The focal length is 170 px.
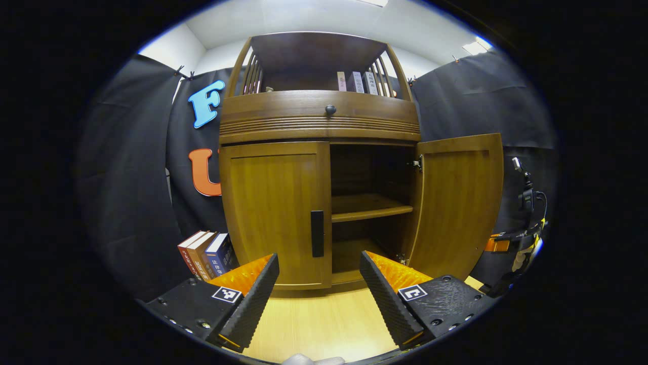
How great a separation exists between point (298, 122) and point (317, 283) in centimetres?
52.8

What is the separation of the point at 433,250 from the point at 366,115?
1.509 feet

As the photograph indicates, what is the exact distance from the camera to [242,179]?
0.350 meters

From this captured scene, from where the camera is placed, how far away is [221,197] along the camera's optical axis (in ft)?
2.453

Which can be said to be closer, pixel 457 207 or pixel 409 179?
pixel 457 207

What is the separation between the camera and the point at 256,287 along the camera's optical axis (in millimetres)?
82

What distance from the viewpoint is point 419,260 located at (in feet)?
1.285

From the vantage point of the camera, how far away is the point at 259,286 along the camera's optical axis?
0.085m

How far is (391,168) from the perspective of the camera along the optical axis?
0.565 meters

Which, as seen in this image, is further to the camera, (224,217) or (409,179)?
(224,217)

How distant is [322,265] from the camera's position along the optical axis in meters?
0.419

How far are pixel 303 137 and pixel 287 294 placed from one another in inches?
23.52

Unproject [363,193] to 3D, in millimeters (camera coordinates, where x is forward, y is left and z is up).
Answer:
(690, -183, -44)

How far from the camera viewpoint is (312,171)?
1.223 feet

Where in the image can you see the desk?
(324, 324)

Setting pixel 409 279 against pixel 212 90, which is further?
pixel 212 90

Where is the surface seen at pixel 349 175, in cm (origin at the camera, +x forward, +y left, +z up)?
(73.3, -12.7, 5.1)

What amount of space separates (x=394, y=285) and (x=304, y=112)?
39.2cm
